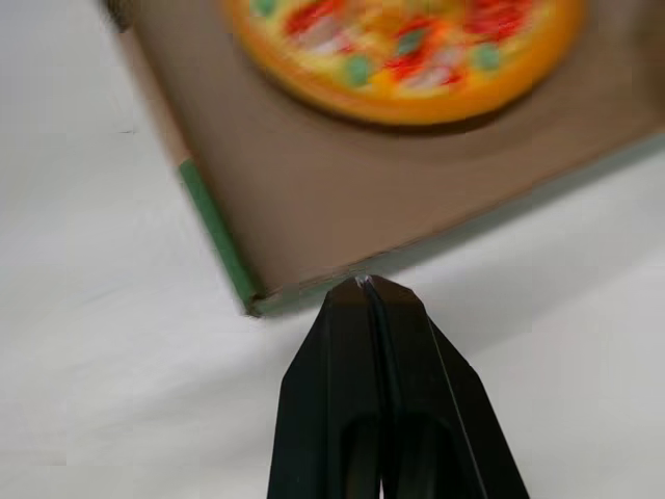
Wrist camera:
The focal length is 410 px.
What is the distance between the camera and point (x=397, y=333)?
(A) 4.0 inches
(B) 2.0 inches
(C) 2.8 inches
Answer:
C
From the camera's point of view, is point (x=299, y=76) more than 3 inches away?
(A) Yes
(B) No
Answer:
A
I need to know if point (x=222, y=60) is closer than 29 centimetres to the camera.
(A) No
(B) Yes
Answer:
B
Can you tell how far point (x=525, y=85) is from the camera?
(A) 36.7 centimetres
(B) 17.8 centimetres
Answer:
B
